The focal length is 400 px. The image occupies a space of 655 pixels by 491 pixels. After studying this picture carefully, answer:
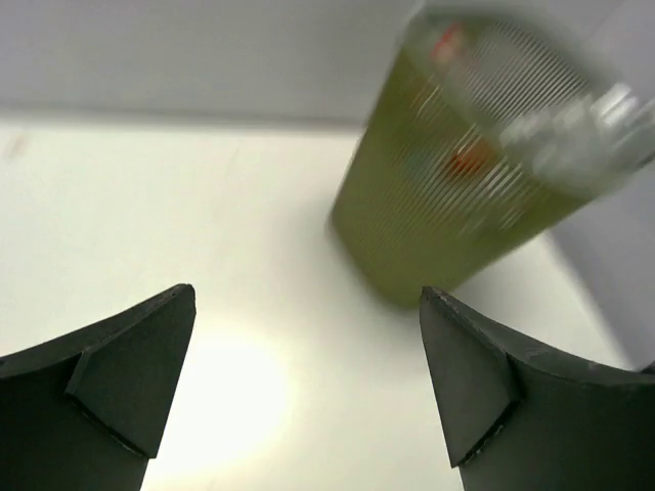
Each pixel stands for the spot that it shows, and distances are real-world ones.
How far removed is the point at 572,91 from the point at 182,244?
1.669ft

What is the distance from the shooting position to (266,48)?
0.56 metres

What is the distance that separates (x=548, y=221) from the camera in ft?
1.20

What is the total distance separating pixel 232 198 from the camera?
1.824ft

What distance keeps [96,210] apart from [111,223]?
2.6 centimetres

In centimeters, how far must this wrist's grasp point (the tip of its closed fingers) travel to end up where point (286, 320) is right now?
34.8

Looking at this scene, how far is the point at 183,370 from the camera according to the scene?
0.42 meters

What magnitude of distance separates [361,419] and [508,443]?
16.00 inches

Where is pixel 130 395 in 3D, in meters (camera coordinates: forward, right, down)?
(0.101, -0.048, 0.037)

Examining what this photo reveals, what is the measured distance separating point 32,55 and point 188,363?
1.368 ft

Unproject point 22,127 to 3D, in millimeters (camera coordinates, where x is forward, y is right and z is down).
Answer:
(513, -385, -158)

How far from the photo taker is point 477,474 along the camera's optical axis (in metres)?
0.09

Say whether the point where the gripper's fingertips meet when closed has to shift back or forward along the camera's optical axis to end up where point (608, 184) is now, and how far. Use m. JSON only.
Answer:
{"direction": "forward", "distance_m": 0.179}

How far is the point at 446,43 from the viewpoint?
0.44 m

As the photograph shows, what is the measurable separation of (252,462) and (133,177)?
1.237 feet

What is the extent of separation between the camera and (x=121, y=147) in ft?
1.78

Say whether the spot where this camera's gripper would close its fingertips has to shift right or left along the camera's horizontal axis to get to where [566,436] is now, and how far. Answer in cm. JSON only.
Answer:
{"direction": "right", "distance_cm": 4.3}

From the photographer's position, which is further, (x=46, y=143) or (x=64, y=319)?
(x=46, y=143)

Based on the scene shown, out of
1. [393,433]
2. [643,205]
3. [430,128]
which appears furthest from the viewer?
[643,205]

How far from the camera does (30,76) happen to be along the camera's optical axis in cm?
50.2

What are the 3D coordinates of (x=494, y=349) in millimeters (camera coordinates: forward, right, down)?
(85, 37, 21)

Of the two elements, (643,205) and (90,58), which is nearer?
(90,58)

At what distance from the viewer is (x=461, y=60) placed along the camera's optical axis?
0.48 metres

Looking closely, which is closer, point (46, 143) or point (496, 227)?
point (496, 227)

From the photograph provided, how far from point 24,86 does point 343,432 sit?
58.2 centimetres

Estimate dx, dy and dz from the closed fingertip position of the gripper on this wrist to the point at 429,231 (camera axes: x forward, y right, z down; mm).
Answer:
(283, 123, -36)

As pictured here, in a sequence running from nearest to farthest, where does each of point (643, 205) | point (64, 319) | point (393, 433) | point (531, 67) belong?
point (64, 319)
point (393, 433)
point (531, 67)
point (643, 205)
